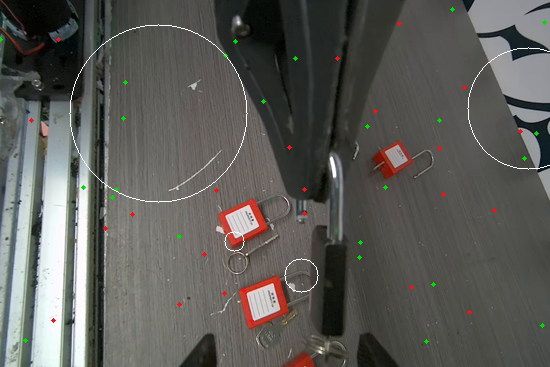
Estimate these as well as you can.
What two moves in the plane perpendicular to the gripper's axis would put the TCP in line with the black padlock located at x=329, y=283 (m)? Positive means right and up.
(0.013, 0.031)

